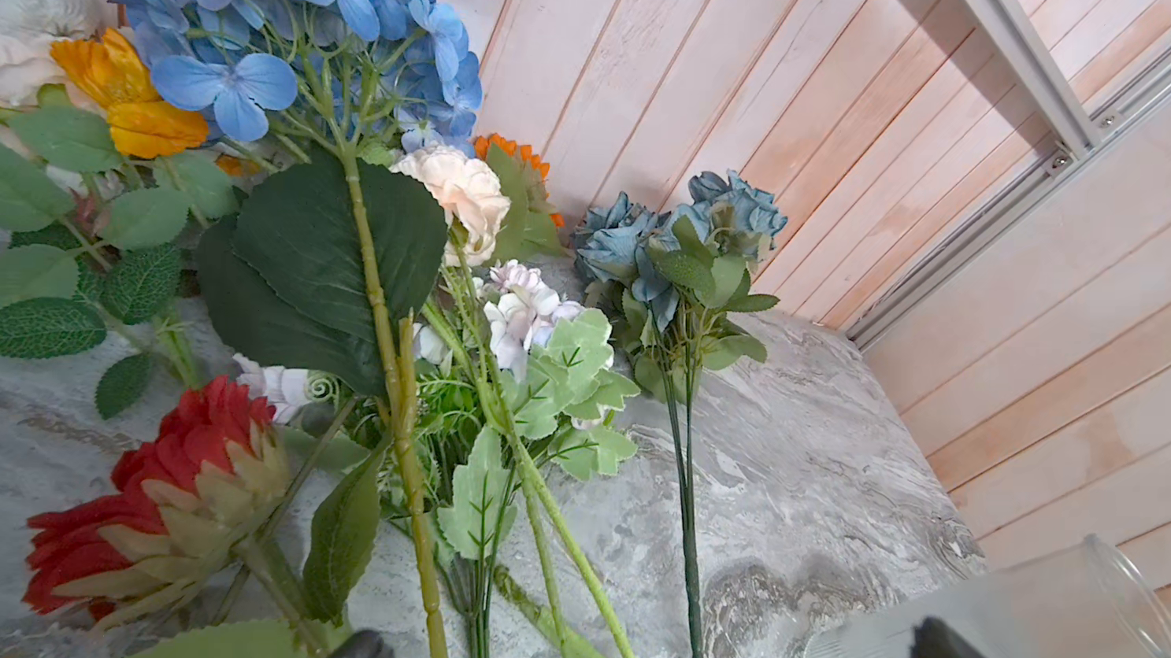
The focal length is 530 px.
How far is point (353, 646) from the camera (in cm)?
8.7
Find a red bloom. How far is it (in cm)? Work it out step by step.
Location: (128, 552)
Edge pixels: (116, 464), (207, 577)
Apparent size = √((207 − 116)² + (577 − 464)²) = 145 px
Physical size ≈ 5.0 cm
Distance = focal length × physical size ÷ apparent size = 530 × 5.0 ÷ 145 = 18.3 cm
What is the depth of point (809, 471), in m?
0.544
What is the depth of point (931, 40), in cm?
53.5
